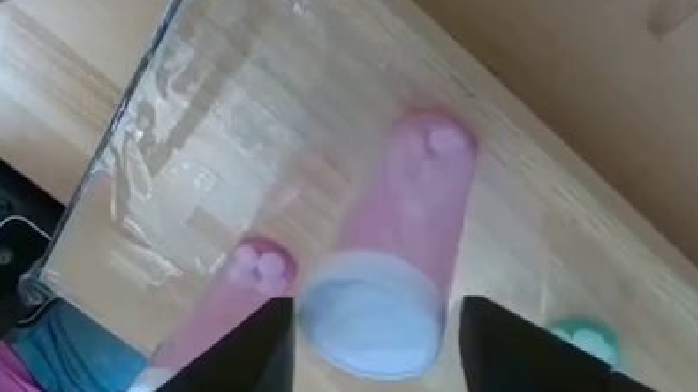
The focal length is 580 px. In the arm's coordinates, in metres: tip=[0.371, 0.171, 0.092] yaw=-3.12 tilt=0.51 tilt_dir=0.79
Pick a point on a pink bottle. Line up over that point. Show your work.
Pink bottle: pixel (379, 301)
Going straight down, the gripper lands at: (392, 316)
Gap right in the image: about -0.002 m
Gap up in the image: about 0.007 m
Image right, in the arm's axes = (cos(yaw), sin(yaw)) = (cos(-3.12), sin(-3.12)) = (-1.000, -0.022)
Image up, in the arm's axes = (-sin(yaw), cos(yaw)) = (0.022, -1.000)
Move = gap right * image right + gap up * image up = -0.002 * (-1.000, -0.022) + 0.007 * (0.022, -1.000) = (0.002, -0.007) m
New position = tip + move = (0.371, 0.171) + (0.002, -0.007) = (0.373, 0.164) m
Length of the move = sqrt(0.002^2 + (-0.007)^2) = 0.007 m
Lined up before moving (within 0.02 m)? 0.007 < 0.02, so yes
